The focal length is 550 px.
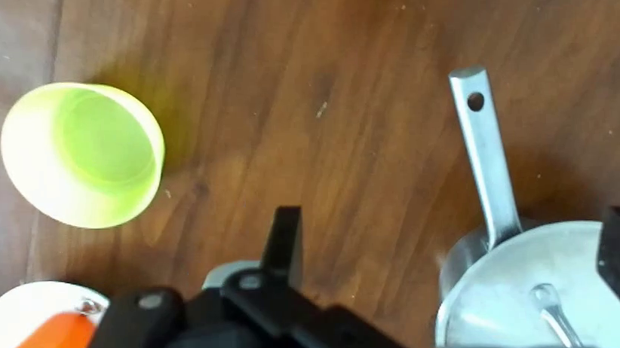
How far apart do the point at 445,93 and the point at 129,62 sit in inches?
10.04

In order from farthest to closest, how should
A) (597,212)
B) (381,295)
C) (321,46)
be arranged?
(381,295), (597,212), (321,46)

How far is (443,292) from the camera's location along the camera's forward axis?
1.565 ft

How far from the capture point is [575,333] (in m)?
0.41

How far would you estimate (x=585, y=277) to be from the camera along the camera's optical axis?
0.39 meters

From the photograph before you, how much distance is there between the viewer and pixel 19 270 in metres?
0.54

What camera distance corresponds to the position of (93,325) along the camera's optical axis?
545mm

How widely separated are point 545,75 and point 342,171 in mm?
182

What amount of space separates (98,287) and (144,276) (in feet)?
0.15

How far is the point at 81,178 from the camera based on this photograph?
1.590 ft

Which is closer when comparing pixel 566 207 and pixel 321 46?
pixel 321 46

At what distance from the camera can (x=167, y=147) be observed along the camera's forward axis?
47.8 cm

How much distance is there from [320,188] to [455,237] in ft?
0.42

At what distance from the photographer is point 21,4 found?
444 mm

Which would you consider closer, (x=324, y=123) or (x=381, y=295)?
(x=324, y=123)

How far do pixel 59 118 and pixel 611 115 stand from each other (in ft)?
1.47

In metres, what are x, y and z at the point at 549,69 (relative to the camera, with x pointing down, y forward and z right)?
(-0.083, 0.425, 0.190)

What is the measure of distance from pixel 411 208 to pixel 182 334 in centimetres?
38.7

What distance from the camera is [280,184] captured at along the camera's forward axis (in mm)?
482

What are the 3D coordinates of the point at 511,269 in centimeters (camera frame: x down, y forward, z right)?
(7.0, 39.5, 14.7)

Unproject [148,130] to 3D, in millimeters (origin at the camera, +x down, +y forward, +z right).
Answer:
(-35, 452, -129)

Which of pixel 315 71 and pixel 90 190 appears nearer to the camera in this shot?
pixel 315 71

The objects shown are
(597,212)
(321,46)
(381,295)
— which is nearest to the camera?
(321,46)
